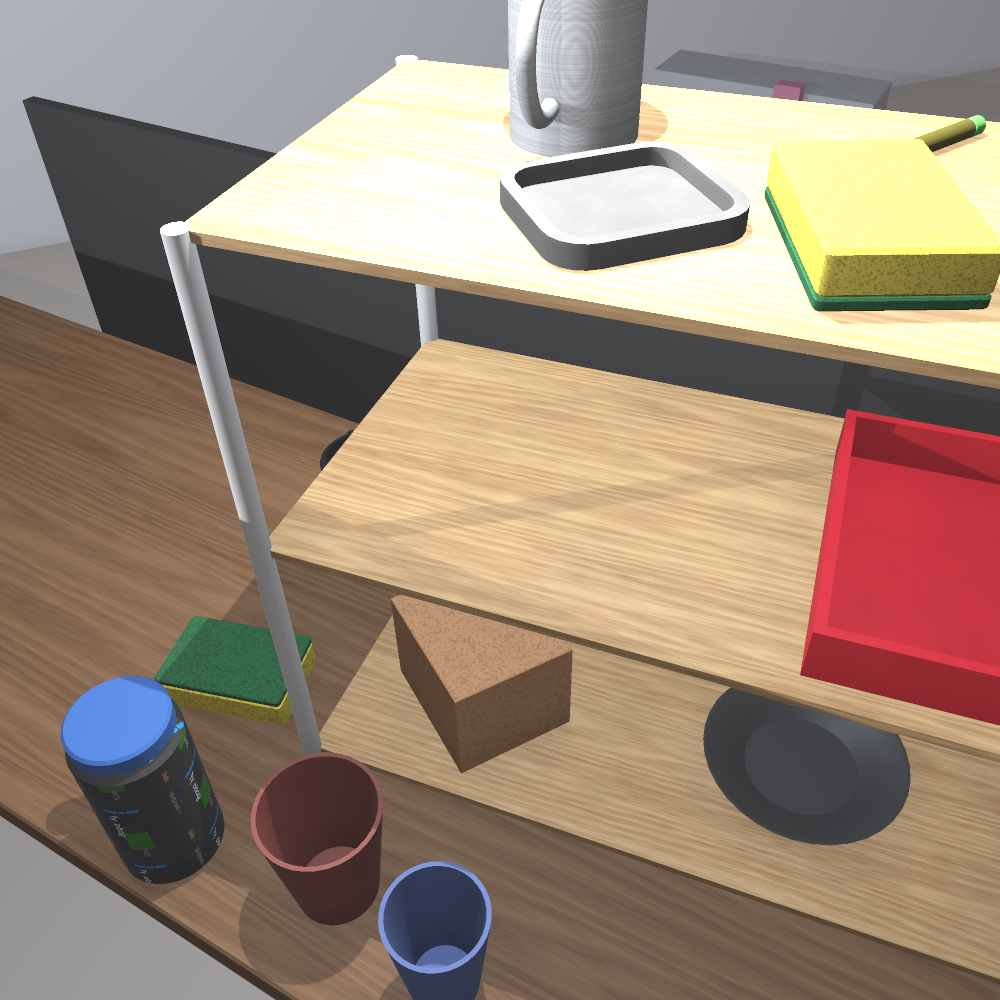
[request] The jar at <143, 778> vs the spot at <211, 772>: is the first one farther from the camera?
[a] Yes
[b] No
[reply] b
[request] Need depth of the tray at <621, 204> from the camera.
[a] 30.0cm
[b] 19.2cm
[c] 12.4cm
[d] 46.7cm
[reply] d
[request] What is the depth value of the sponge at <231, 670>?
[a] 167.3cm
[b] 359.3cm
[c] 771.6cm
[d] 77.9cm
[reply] d
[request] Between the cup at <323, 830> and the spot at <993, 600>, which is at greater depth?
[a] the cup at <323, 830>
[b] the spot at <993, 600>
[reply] a
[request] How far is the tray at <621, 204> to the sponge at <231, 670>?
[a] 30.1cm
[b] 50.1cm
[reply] b
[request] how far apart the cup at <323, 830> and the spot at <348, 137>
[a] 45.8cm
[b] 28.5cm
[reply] a
